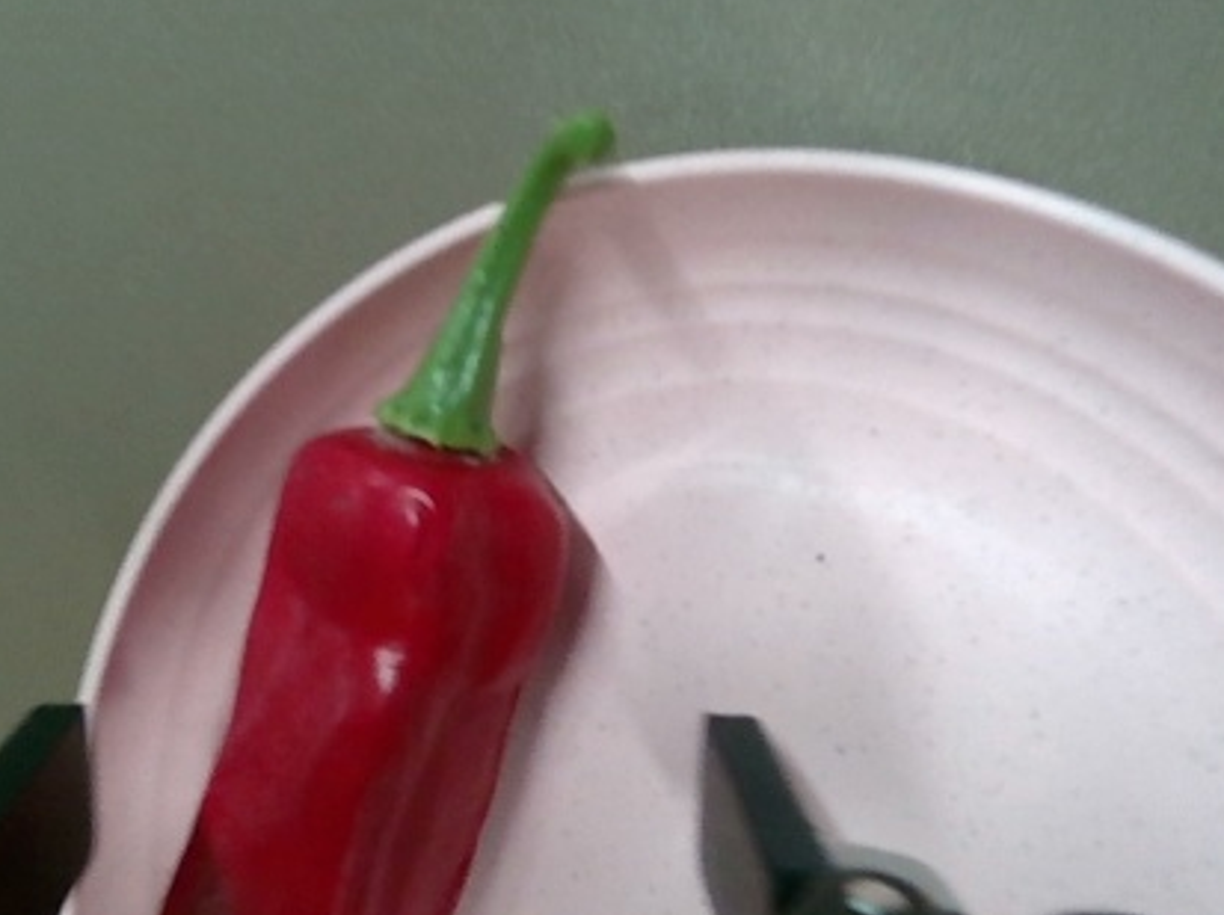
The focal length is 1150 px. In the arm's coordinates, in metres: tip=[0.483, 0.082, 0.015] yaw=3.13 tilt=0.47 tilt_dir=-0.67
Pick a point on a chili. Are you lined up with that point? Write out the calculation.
Chili: pixel (389, 670)
Going straight down, the gripper lands at: (396, 790)
Gap right in the picture ≈ 0.011 m
Gap up in the picture ≈ 0.018 m
Picture right, in the arm's axes = (cos(yaw), sin(yaw)) = (cos(3.13), sin(3.13)) = (-1.000, 0.012)
Picture up, in the arm's axes = (-sin(yaw), cos(yaw)) = (-0.012, -1.000)
Move = gap right * picture right + gap up * picture up = 0.011 * (-1.000, 0.012) + 0.018 * (-0.012, -1.000) = (-0.011, -0.018) m
Target = tip + move = (0.483, 0.082) + (-0.011, -0.018) = (0.472, 0.064) m
Distance to move = sqrt((-0.011)^2 + (-0.018)^2) = 0.021 m
Lined up (within 0.02 m)? 0.021 >= 0.02, so no
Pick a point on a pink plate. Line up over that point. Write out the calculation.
Pink plate: pixel (991, 522)
Going straight down, the gripper lands at: (396, 790)
Gap right in the picture ≈ 0.083 m
Gap up in the picture ≈ 0.036 m
Picture right, in the arm's axes = (cos(yaw), sin(yaw)) = (cos(3.13), sin(3.13)) = (-1.000, 0.012)
Picture up, in the arm's axes = (-sin(yaw), cos(yaw)) = (-0.012, -1.000)
Move = gap right * picture right + gap up * picture up = 0.083 * (-1.000, 0.012) + 0.036 * (-0.012, -1.000) = (-0.083, -0.035) m
Target = tip + move = (0.483, 0.082) + (-0.083, -0.035) = (0.400, 0.047) m
Distance to move = sqrt((-0.083)^2 + (-0.035)^2) = 0.090 m
Lined up before the move (within 0.02 m)? 0.090 >= 0.02, so no
